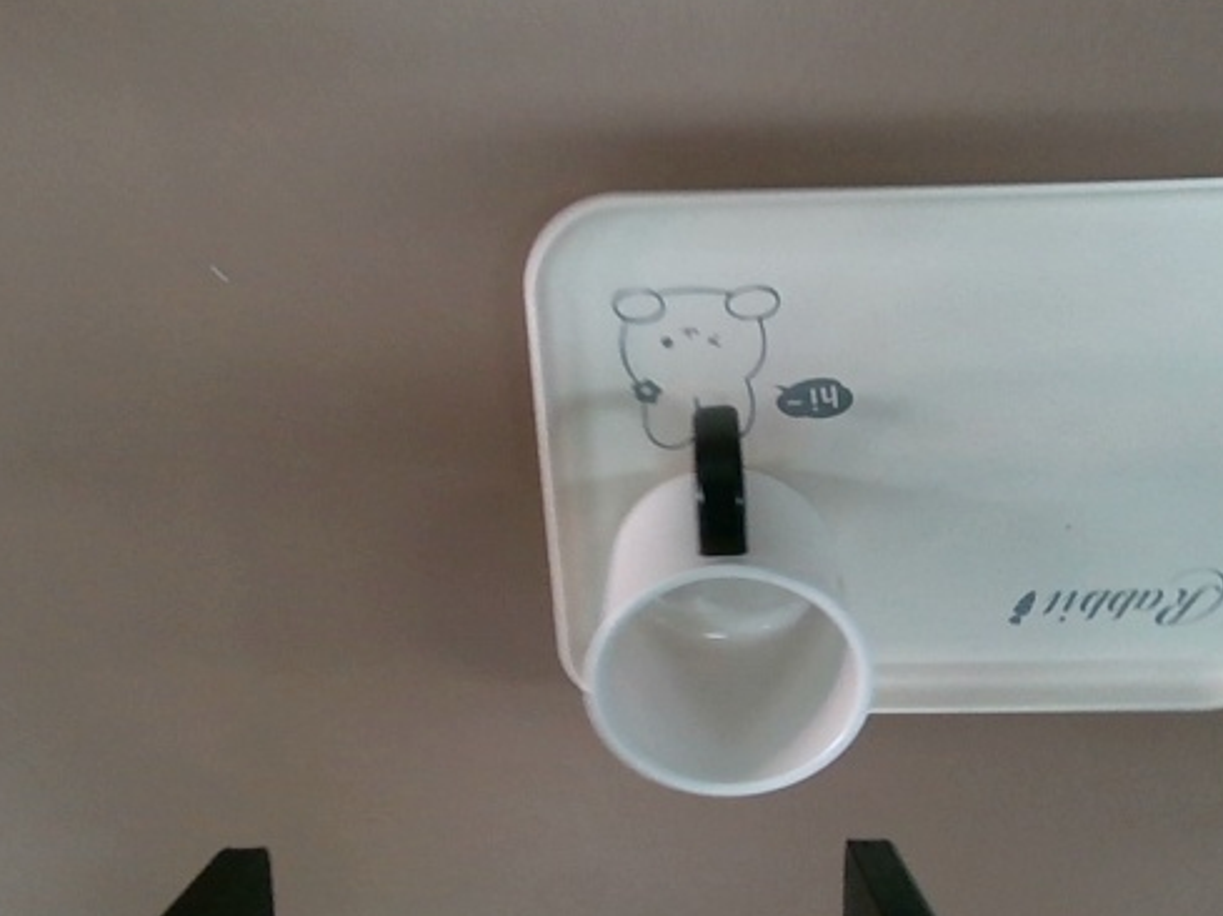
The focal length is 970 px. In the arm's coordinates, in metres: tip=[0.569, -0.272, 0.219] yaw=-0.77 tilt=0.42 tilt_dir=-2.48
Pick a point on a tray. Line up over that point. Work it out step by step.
Tray: pixel (1069, 389)
Going straight down, the gripper lands at: (631, 375)
Gap right in the picture ≈ 0.162 m
Gap up in the picture ≈ -0.005 m
Picture right, in the arm's axes = (cos(yaw), sin(yaw)) = (cos(-0.77), sin(-0.77)) = (0.718, -0.696)
Picture up, in the arm's axes = (-sin(yaw), cos(yaw)) = (0.696, 0.718)
Move = gap right × picture right + gap up × picture up = 0.162 × (0.718, -0.696) + (-0.005) × (0.696, 0.718) = (0.113, -0.116) m
New position = tip + move = (0.569, -0.272) + (0.113, -0.116) = (0.682, -0.388) m
Distance to move = √(0.113² + (-0.116)²) = 0.162 m
Already lined up (within 0.02 m)? 0.162 ≥ 0.02, so no
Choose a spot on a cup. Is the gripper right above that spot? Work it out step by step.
Cup: pixel (729, 664)
Going straight down, the gripper lands at: (631, 375)
Gap right in the picture ≈ 0.040 m
Gap up in the picture ≈ -0.120 m
Picture right, in the arm's axes = (cos(yaw), sin(yaw)) = (cos(-0.77), sin(-0.77)) = (0.718, -0.696)
Picture up, in the arm's axes = (-sin(yaw), cos(yaw)) = (0.696, 0.718)
Move = gap right × picture right + gap up × picture up = 0.040 × (0.718, -0.696) + (-0.120) × (0.696, 0.718) = (-0.055, -0.114) m
New position = tip + move = (0.569, -0.272) + (-0.055, -0.114) = (0.514, -0.386) m
Distance to move = √((-0.055)² + (-0.114)²) = 0.127 m
Lined up (within 0.02 m)? 0.127 ≥ 0.02, so no
